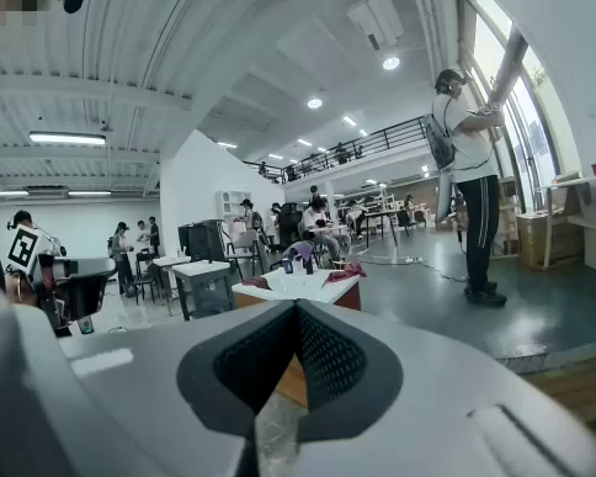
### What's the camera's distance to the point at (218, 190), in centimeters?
467.7 centimeters.

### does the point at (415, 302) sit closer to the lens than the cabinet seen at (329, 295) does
No.

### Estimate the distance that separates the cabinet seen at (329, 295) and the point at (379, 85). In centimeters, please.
760.5 centimeters.

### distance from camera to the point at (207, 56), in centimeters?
127.0 centimeters.

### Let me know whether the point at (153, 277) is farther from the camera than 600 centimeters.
No.

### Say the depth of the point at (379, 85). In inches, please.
197.0 inches.

